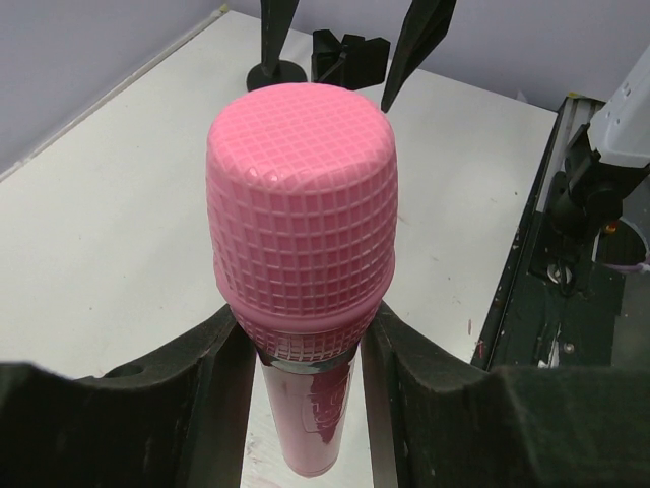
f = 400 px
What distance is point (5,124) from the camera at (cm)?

58.4 centimetres

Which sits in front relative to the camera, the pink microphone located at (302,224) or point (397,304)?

the pink microphone located at (302,224)

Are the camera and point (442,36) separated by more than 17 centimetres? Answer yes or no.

yes

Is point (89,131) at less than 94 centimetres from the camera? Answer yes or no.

yes

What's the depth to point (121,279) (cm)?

50.4 centimetres

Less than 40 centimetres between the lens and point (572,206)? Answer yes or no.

no

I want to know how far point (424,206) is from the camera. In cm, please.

57.4 centimetres

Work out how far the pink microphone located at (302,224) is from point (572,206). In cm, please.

53.6 centimetres

